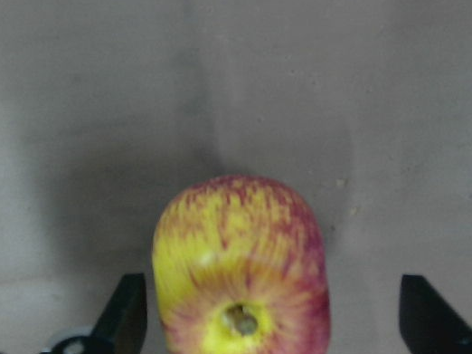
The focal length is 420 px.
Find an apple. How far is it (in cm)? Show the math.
Location: (240, 262)
Edges: (154, 271), (325, 271)
Span in pixels = 325 - 154 = 171 px
Actual span ≈ 6.0 cm
Depth = focal length × actual span / span in pixels = 420 × 6.0 / 171 = 14.7 cm
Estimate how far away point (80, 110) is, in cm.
19.1
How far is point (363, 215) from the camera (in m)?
0.198
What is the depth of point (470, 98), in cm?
18.7
